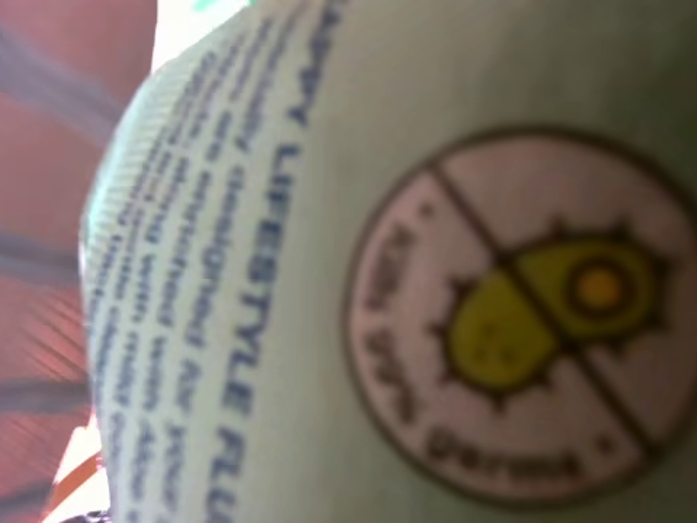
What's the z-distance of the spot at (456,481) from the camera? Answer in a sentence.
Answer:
The spot at (456,481) appears at a camera distance of 5.0cm.
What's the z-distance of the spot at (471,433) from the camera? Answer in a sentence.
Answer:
The spot at (471,433) appears at a camera distance of 4.9cm.
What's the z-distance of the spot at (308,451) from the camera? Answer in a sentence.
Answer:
The spot at (308,451) appears at a camera distance of 5.2cm.
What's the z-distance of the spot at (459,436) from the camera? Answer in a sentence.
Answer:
The spot at (459,436) appears at a camera distance of 4.9cm.
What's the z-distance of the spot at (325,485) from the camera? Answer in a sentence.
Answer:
The spot at (325,485) appears at a camera distance of 5.2cm.
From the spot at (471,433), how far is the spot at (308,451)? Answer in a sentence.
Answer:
The spot at (308,451) lies at a distance from the spot at (471,433) of about 1.8cm.
